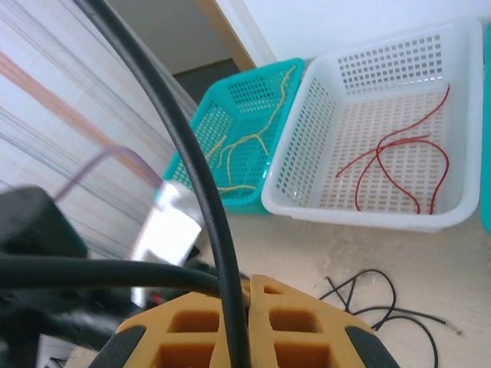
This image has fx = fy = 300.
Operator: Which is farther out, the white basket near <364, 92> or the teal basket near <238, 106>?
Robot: The teal basket.
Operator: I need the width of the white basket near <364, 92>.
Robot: 0.268 metres.
